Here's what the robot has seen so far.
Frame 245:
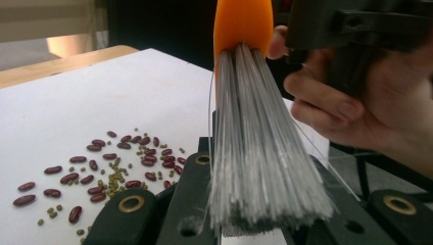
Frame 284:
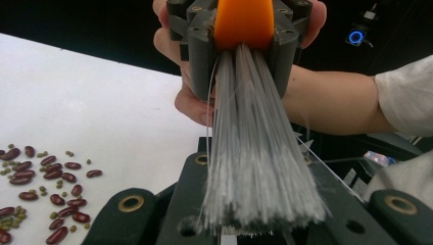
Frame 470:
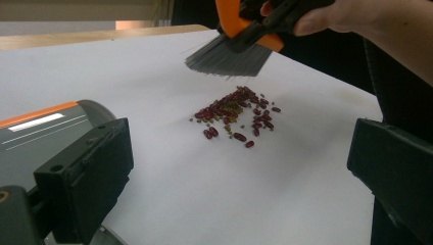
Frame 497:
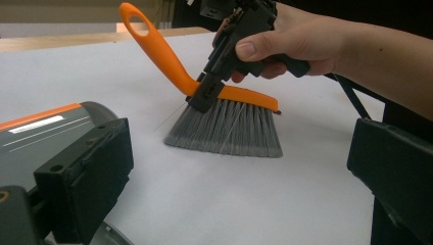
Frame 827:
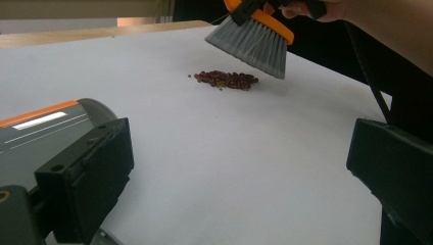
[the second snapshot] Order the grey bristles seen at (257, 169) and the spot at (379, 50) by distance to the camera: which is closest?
Closer: the grey bristles seen at (257, 169)

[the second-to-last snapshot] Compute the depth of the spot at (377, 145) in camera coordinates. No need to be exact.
I'd estimate 77 mm.

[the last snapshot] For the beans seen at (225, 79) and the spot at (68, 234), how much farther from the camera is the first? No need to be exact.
Around 324 mm deeper.

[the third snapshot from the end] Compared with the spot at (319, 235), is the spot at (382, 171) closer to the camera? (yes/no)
Yes.

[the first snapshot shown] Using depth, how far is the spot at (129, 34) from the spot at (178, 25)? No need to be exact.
About 423 mm apart.

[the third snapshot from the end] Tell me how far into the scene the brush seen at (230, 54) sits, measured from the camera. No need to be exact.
266 mm or so.

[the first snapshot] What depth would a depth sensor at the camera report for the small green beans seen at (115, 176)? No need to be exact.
Estimated at 252 mm.

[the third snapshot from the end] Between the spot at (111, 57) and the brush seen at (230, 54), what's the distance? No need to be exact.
228 mm or so.

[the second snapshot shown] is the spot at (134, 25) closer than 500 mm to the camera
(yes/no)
No.

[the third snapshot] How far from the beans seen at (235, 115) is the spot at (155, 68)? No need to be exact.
~171 mm

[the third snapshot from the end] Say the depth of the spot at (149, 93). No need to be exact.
317 mm, roughly.

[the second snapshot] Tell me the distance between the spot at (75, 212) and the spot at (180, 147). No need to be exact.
I get 147 mm.

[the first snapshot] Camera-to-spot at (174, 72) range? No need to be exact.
About 527 mm.

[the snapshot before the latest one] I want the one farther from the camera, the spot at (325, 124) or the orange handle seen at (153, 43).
I'd go with the spot at (325, 124).

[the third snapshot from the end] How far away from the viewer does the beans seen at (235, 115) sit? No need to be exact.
The camera is 321 mm from the beans seen at (235, 115).

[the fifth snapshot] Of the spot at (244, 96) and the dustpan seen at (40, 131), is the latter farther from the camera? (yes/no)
No.

